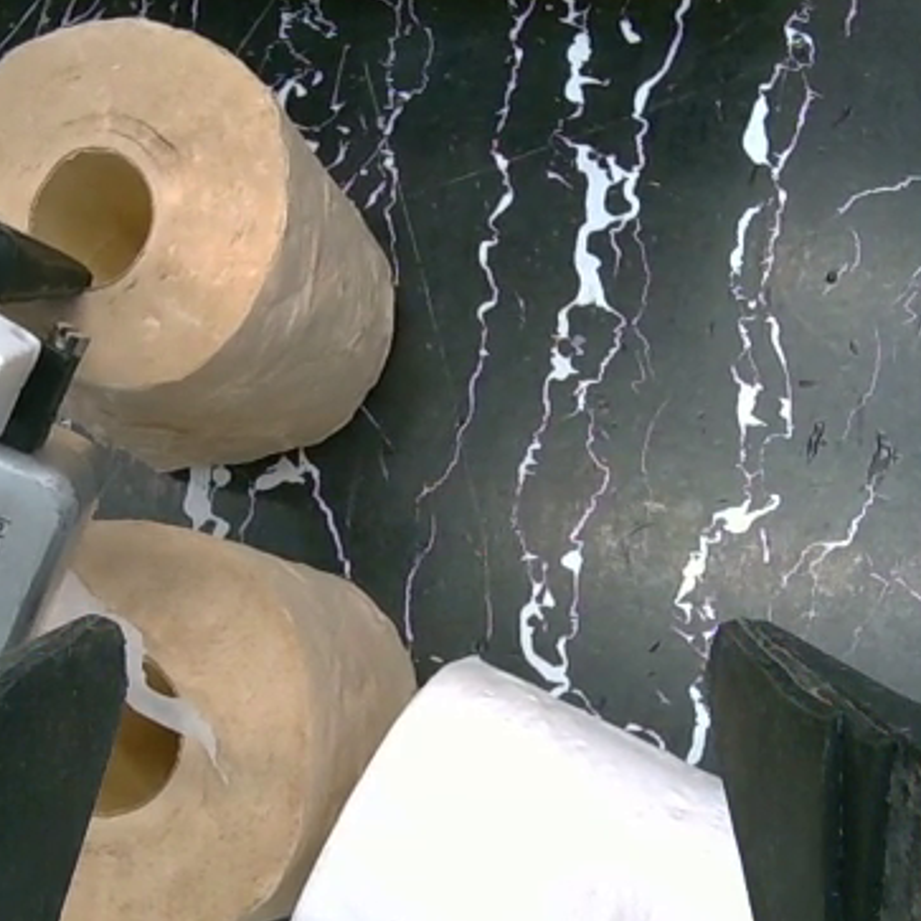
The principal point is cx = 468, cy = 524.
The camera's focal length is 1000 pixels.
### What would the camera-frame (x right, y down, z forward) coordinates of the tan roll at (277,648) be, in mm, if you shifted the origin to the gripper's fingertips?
[-38, 13, 94]

